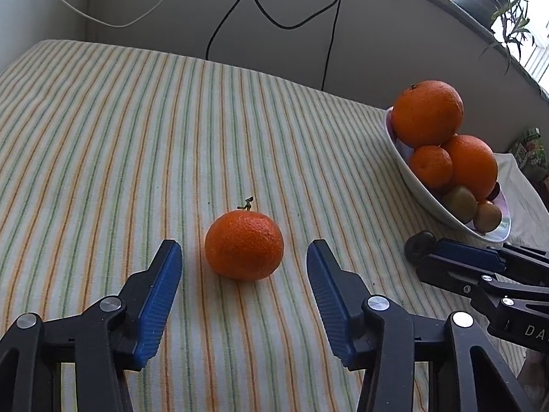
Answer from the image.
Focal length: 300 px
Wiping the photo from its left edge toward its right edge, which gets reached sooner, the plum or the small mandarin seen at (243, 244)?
the small mandarin
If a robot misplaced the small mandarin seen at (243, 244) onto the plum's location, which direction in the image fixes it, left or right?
left
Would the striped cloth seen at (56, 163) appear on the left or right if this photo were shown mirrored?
right
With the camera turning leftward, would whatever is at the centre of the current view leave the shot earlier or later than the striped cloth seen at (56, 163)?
earlier
